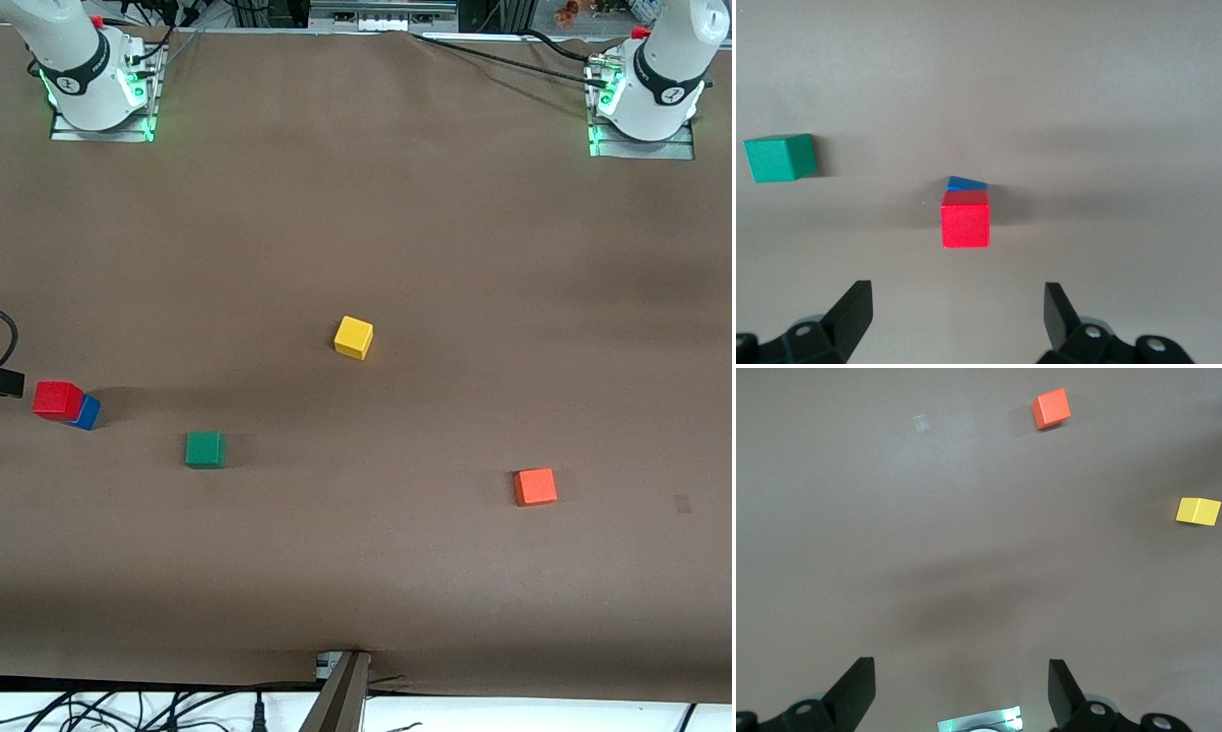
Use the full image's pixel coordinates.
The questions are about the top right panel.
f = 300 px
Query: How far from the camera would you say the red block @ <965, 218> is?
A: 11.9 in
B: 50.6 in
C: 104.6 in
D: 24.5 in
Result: A
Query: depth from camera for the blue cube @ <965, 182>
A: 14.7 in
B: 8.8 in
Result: A
